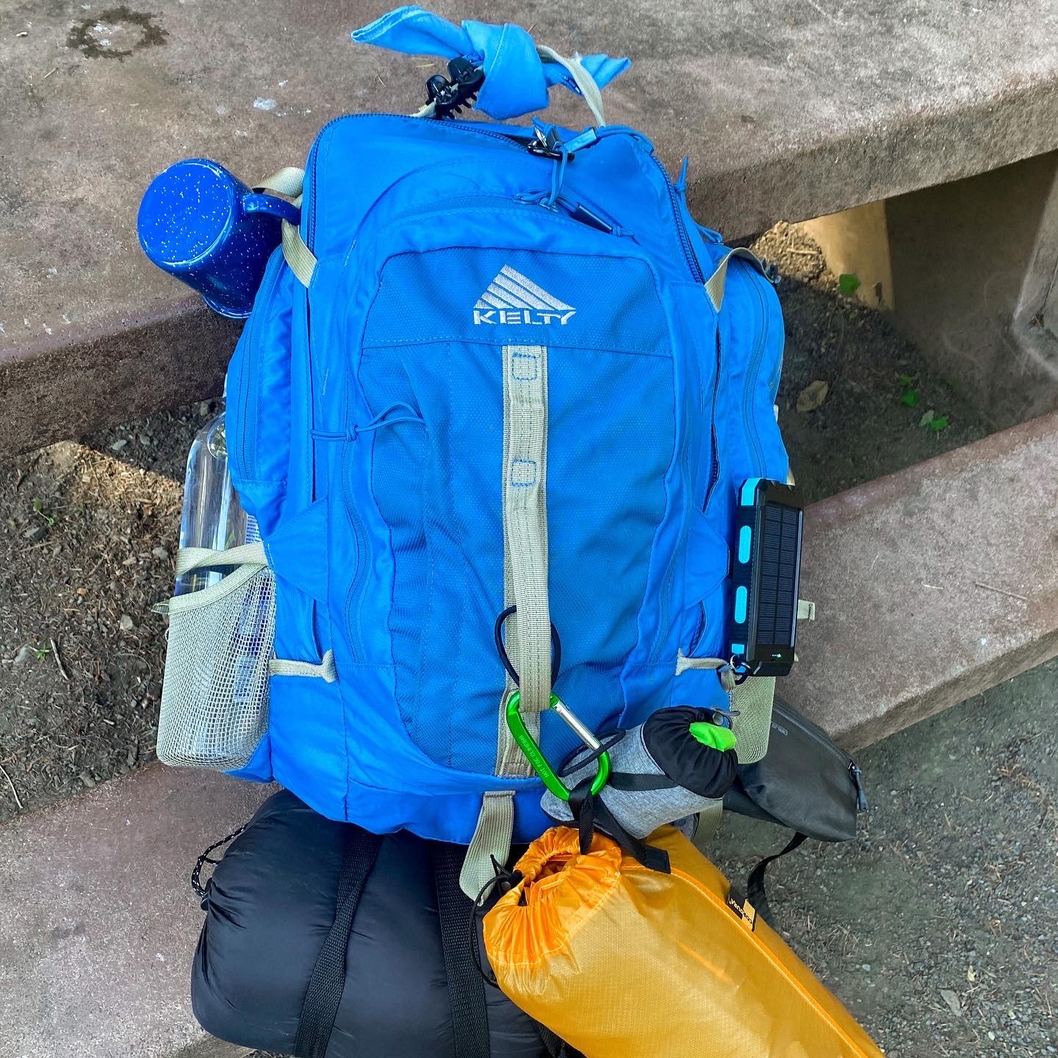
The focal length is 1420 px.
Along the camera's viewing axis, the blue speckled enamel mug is 1043 mm out.
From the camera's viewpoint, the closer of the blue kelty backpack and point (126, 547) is the blue kelty backpack.
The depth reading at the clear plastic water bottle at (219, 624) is 1044 mm.
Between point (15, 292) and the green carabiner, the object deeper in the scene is point (15, 292).
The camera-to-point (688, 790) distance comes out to 910 mm.
